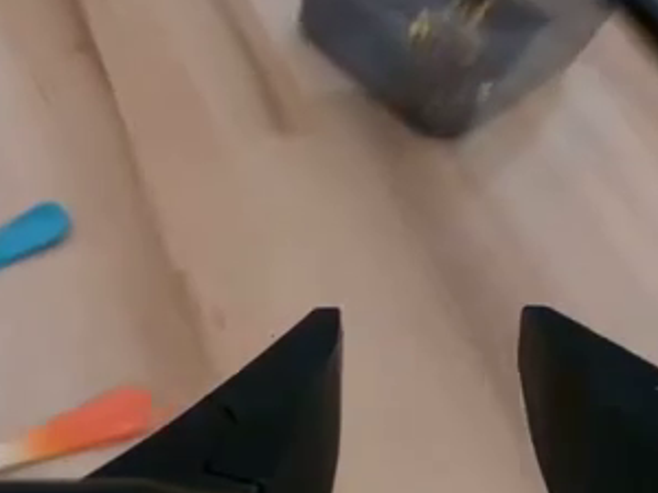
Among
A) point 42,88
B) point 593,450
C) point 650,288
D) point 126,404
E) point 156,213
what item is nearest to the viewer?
point 593,450

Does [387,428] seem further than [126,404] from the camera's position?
Yes

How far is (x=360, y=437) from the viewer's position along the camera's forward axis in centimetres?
27.5

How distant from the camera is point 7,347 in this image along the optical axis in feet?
0.86

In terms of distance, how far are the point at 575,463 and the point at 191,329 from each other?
0.704ft

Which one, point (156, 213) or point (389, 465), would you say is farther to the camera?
point (156, 213)

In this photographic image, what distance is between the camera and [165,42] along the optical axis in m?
0.37

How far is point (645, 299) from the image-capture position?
35.3cm

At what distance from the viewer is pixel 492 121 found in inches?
15.90

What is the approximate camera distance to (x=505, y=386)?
0.996ft

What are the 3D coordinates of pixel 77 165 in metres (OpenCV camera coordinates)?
(-0.108, -0.036, 0.314)

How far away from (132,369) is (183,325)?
1.02 inches

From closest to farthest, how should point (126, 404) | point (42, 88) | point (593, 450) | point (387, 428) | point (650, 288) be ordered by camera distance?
1. point (593, 450)
2. point (126, 404)
3. point (387, 428)
4. point (42, 88)
5. point (650, 288)

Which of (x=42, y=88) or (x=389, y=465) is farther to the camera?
(x=42, y=88)

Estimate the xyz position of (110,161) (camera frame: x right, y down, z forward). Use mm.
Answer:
(-96, -38, 320)

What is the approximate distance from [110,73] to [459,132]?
0.18 meters

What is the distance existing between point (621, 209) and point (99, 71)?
11.29 inches

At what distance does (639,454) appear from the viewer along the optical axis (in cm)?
7.0

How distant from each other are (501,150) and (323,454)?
0.33 metres

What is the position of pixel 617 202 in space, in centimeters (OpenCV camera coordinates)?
(16.4, -2.5, 39.2)

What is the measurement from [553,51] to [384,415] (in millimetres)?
236

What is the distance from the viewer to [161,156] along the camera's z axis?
32.8 centimetres

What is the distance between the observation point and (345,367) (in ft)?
0.95
